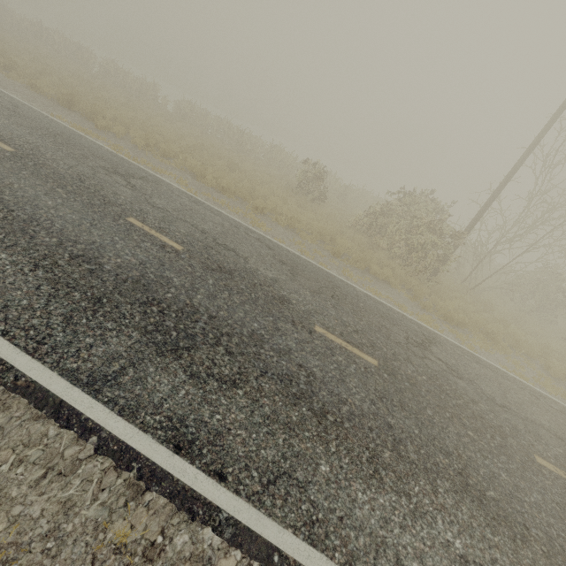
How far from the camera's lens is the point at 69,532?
8.13 ft

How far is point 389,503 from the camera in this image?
3.66 metres

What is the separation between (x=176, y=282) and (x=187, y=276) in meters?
0.35

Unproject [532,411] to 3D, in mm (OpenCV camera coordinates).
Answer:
(6304, 3247, 7141)

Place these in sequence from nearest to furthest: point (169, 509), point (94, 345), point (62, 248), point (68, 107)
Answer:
point (169, 509) < point (94, 345) < point (62, 248) < point (68, 107)

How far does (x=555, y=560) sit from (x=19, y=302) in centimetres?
823

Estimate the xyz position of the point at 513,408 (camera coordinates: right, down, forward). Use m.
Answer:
(5.57, 3.03, 6.85)

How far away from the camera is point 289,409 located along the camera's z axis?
4.19m

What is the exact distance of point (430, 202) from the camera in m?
14.2

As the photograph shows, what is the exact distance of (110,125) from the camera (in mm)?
12453

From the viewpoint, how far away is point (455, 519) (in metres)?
3.85

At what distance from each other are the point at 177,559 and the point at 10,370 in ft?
8.82

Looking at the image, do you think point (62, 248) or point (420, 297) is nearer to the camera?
point (62, 248)

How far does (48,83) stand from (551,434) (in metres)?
22.3

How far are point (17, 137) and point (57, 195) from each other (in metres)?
3.40

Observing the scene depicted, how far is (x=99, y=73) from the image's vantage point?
853 inches

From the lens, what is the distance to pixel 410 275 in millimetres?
12164

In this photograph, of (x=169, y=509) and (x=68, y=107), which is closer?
(x=169, y=509)

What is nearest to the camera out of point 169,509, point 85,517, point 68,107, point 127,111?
point 85,517

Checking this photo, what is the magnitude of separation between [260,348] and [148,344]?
1.79 meters

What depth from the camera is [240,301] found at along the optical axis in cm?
579

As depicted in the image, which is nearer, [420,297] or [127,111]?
[420,297]
